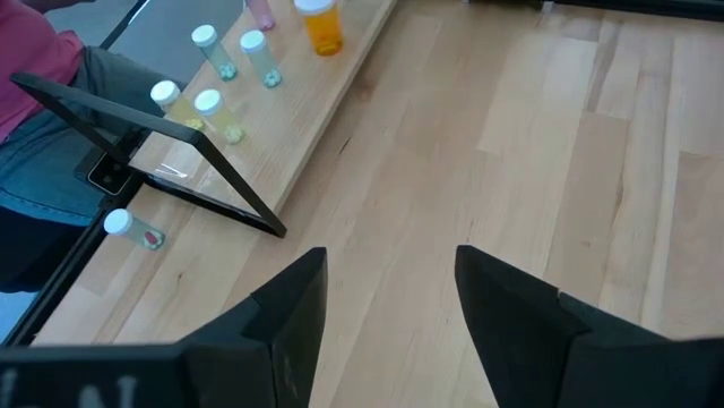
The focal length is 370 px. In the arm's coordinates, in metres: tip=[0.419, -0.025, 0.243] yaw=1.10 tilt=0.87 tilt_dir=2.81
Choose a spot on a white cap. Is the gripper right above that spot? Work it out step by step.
White cap: at (205, 35)
Spot straight below the gripper: (416, 357)
Offset right in the picture ≈ -0.204 m
Offset up in the picture ≈ 0.313 m
Picture right, in the arm's axes = (cos(yaw), sin(yaw)) = (cos(1.10), sin(1.10)) = (0.454, 0.891)
Picture up, in the arm's axes = (-sin(yaw), cos(yaw)) = (-0.891, 0.454)
Move = offset right × picture right + offset up × picture up = -0.204 × (0.454, 0.891) + 0.313 × (-0.891, 0.454) = (-0.371, -0.040) m
Goal = tip + move = (0.419, -0.025) + (-0.371, -0.040) = (0.048, -0.065) m
Length of the move = √((-0.371)² + (-0.040)²) = 0.373 m
Lined up (within 0.02 m)? 0.373 ≥ 0.02, so no
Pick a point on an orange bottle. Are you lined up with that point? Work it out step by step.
Orange bottle: at (322, 41)
Spot straight below the gripper: (416, 357)
Offset right in the picture ≈ -0.083 m
Offset up in the picture ≈ 0.330 m
Picture right, in the arm's axes = (cos(yaw), sin(yaw)) = (cos(1.10), sin(1.10)) = (0.454, 0.891)
Picture up, in the arm's axes = (-sin(yaw), cos(yaw)) = (-0.891, 0.454)
Move = offset right × picture right + offset up × picture up = -0.083 × (0.454, 0.891) + 0.330 × (-0.891, 0.454) = (-0.332, 0.076) m
Goal = tip + move = (0.419, -0.025) + (-0.332, 0.076) = (0.087, 0.051) m
Length of the move = √((-0.332)² + 0.076²) = 0.341 m
Lined up (within 0.02 m)? 0.341 ≥ 0.02, so no
